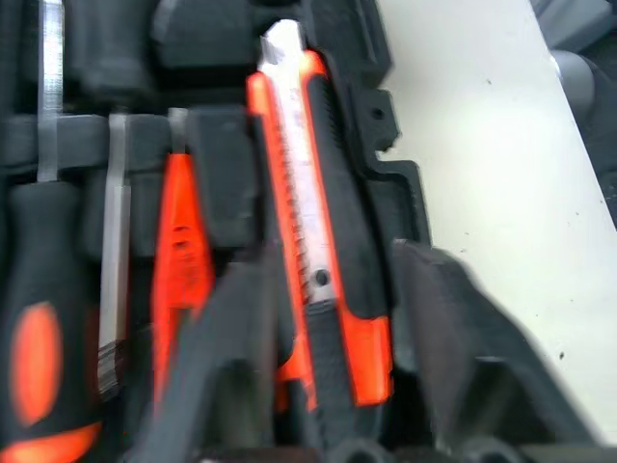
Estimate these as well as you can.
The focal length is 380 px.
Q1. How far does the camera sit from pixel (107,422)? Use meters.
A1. Roughly 0.110 m from the viewpoint.

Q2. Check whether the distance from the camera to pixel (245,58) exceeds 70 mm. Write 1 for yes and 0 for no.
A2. 1

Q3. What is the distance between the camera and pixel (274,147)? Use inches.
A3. Looks like 5.2 in.

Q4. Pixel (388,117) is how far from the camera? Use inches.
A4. I'd say 5.2 in.

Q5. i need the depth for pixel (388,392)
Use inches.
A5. I'd say 4.4 in.

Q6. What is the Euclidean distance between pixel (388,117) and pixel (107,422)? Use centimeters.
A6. It's about 13.1 cm.

